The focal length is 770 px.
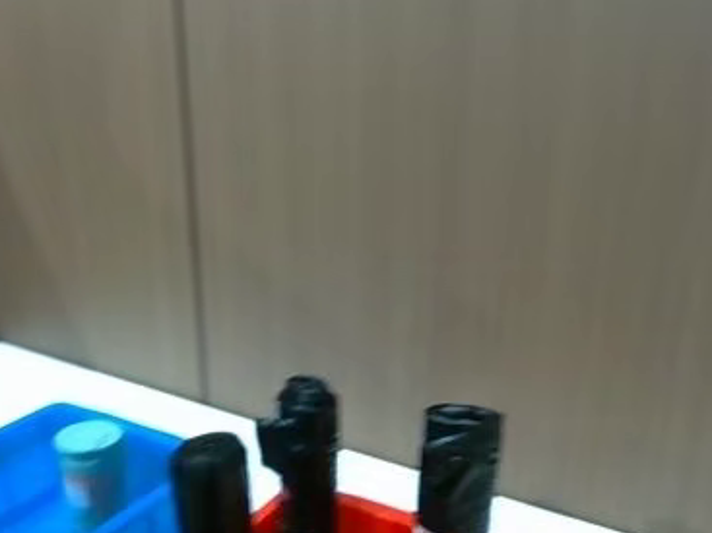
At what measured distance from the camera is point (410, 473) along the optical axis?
675 millimetres

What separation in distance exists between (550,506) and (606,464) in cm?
6.7

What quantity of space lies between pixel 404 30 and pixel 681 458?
1.250ft

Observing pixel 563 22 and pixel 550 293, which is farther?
pixel 550 293

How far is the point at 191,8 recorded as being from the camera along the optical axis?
0.675 metres

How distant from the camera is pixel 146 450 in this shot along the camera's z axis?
0.581m

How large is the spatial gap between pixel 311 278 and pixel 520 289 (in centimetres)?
19.3

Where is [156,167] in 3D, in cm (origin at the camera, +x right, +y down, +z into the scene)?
(-18.9, -9.3, 74.0)

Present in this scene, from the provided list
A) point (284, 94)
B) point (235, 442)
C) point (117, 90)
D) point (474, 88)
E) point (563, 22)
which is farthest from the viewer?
point (117, 90)

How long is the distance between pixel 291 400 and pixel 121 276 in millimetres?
401

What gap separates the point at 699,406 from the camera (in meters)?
0.538

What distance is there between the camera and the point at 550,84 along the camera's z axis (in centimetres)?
53.8

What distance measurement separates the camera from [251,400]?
2.490 feet

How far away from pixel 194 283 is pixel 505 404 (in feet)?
1.071

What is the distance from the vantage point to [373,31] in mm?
597

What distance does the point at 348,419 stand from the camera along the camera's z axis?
0.704 m

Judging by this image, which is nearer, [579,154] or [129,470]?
[579,154]

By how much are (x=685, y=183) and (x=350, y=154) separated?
259mm

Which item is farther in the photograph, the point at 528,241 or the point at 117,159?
the point at 117,159

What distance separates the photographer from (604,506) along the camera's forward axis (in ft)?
1.956

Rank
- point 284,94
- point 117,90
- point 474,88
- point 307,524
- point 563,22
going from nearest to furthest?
point 307,524 → point 563,22 → point 474,88 → point 284,94 → point 117,90

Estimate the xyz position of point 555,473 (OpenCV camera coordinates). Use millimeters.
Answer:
(164, 170, 610)

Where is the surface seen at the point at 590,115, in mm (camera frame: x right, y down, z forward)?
(161, -103, 529)
